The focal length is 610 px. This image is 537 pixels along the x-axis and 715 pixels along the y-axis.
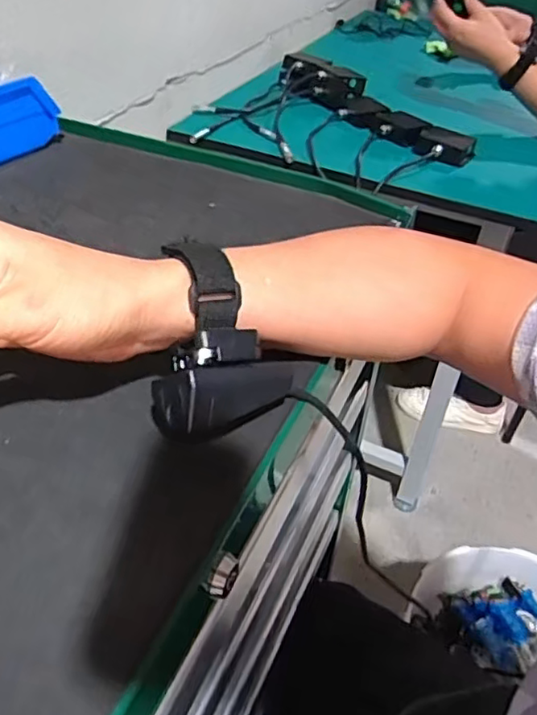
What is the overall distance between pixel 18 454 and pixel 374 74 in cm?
111.1

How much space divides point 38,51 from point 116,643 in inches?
26.31

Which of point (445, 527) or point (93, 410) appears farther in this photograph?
point (445, 527)

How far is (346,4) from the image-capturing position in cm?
149.0

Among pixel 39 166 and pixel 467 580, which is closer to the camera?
pixel 39 166

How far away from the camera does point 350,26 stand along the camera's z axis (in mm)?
1464

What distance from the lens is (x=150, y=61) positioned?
880 mm

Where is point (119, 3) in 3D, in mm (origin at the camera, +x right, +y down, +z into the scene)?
(-198, -469, 778)

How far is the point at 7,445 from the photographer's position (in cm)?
31.5

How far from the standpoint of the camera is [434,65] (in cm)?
127.2

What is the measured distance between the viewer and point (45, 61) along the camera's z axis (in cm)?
69.4

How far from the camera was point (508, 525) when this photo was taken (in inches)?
53.59

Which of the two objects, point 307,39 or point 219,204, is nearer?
point 219,204

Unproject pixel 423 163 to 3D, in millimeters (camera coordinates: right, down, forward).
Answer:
(227, -288, 892)

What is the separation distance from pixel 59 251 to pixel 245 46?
982 mm

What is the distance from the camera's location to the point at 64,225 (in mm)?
500

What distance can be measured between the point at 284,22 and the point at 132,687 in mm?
1274

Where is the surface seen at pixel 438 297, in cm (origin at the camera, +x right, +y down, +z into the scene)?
(10.2, -3.7, 36.7)

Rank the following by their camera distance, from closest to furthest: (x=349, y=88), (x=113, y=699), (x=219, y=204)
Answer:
1. (x=113, y=699)
2. (x=219, y=204)
3. (x=349, y=88)

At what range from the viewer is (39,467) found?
305mm

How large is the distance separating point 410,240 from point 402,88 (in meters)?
0.918

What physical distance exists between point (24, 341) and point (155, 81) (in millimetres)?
773

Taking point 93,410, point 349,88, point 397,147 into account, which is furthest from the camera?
point 349,88
